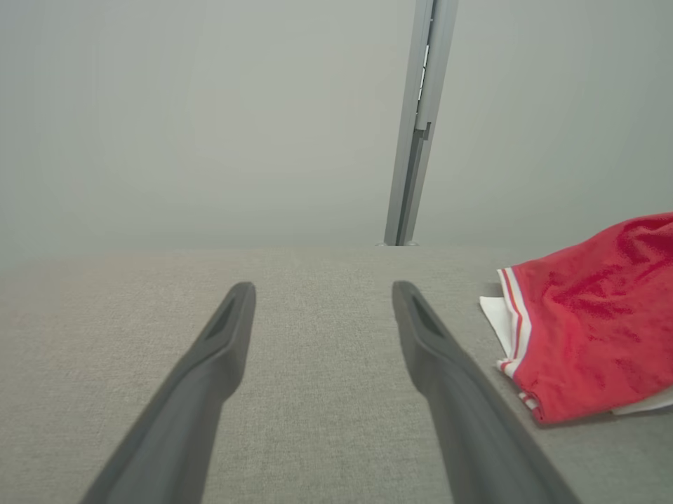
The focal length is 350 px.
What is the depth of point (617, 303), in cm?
25.8
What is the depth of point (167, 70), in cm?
58.6
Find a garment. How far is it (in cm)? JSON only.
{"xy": [638, 308], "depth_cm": 24.5}
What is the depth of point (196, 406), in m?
0.066
